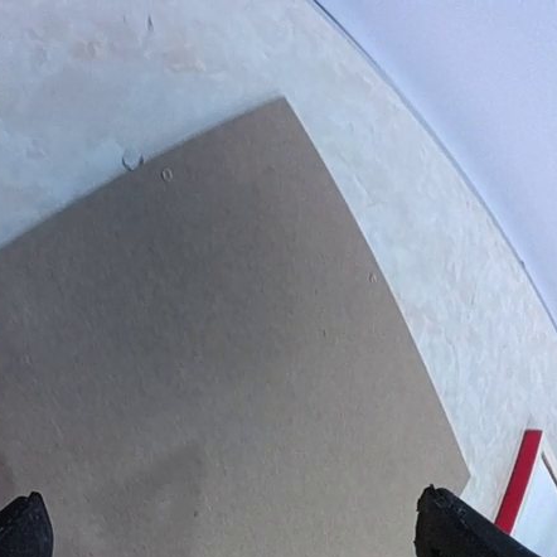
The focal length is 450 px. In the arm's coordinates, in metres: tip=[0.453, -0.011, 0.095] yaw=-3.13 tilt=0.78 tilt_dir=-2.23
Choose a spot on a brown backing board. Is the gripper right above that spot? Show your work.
Brown backing board: at (187, 362)
Spot straight below the gripper: (119, 457)
Error right in the picture: about 0.030 m
Error up in the picture: about 0.038 m
Picture right, in the arm's axes = (cos(yaw), sin(yaw)) = (cos(-3.13), sin(-3.13)) = (-1.000, -0.012)
Picture up, in the arm's axes = (-sin(yaw), cos(yaw)) = (0.012, -1.000)
Move = error right * picture right + error up * picture up = 0.030 * (-1.000, -0.012) + 0.038 * (0.012, -1.000) = (-0.030, -0.038) m
Target = tip + move = (0.453, -0.011) + (-0.030, -0.038) = (0.423, -0.049) m
Length of the move = sqrt((-0.030)^2 + (-0.038)^2) = 0.048 m
Lined up (within 0.02 m)? 0.048 >= 0.02, so no
